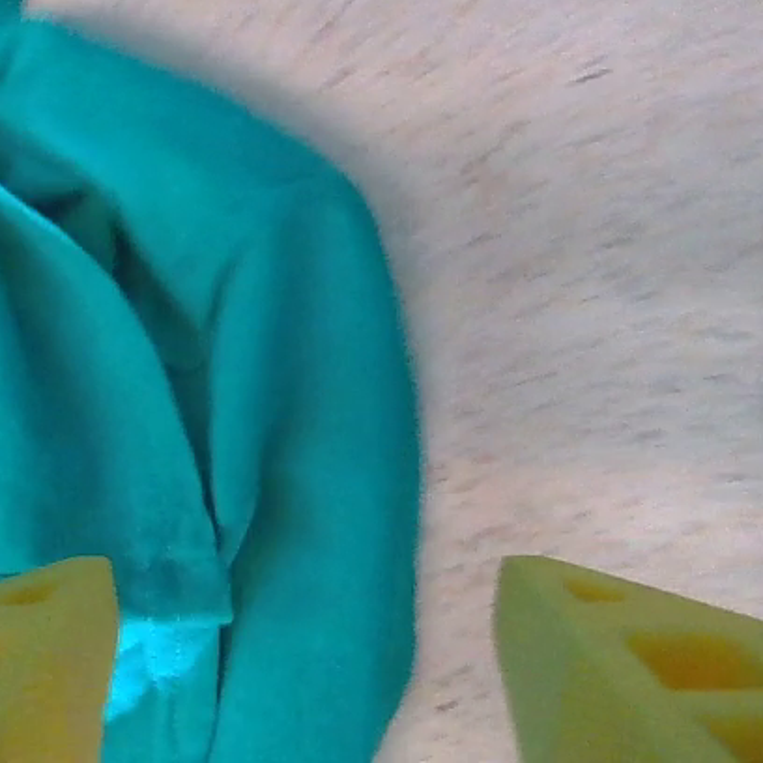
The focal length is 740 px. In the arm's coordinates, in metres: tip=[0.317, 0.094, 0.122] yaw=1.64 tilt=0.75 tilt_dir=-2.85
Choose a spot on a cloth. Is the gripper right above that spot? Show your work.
Cloth: pixel (36, 309)
Going straight down, the gripper lands at: (381, 560)
Error right in the image ~ -0.090 m
Error up in the image ~ 0.066 m
Image right, in the arm's axes = (cos(yaw), sin(yaw)) = (cos(1.64), sin(1.64)) = (-0.069, 0.998)
Image up, in the arm's axes = (-sin(yaw), cos(yaw)) = (-0.998, -0.069)
Move = error right * image right + error up * image up = -0.090 * (-0.069, 0.998) + 0.066 * (-0.998, -0.069) = (-0.060, -0.094) m
Target = tip + move = (0.317, 0.094) + (-0.060, -0.094) = (0.257, 0.000) m
Distance to move = sqrt((-0.060)**2 + (-0.094)**2) = 0.112 m
Lined up (within 0.02 m)? 0.112 >= 0.02, so no
